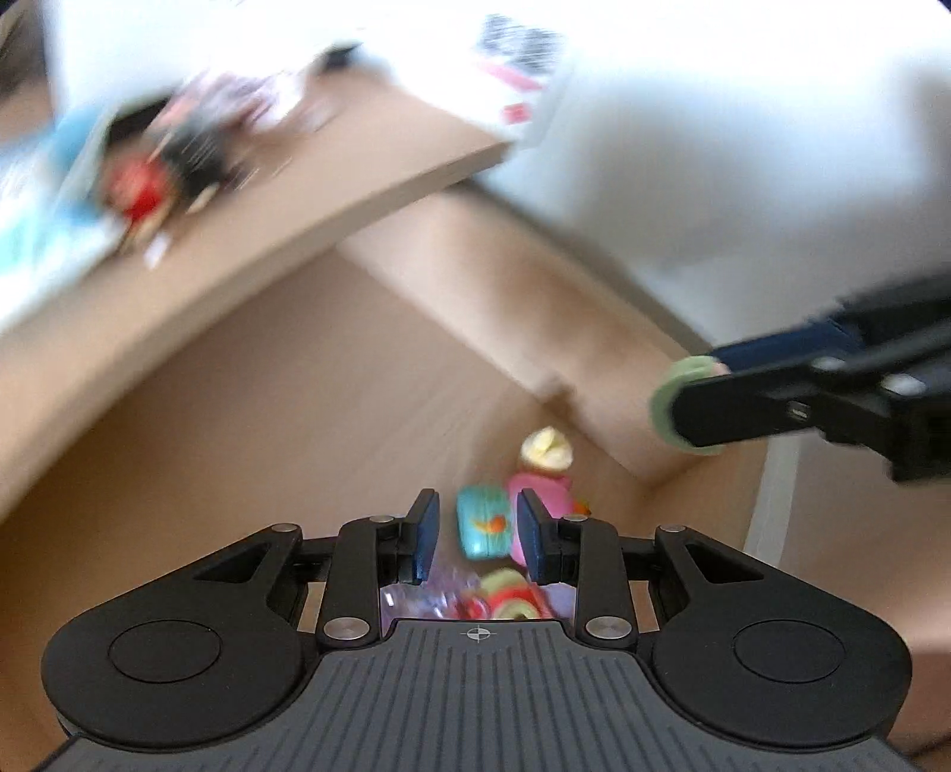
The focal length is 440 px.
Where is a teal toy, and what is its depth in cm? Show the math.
Position in the image: (480, 508)
Edge pixels: (481, 485), (488, 558)
Size in pixels = √((488 − 481)² + (558 − 485)²) = 73 px
Actual size ≈ 4.3 cm
Depth = focal length × actual size / size in pixels = 440 × 4.3 / 73 = 25.9 cm
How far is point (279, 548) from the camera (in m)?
0.08
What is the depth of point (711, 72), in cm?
17.4
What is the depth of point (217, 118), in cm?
14.7
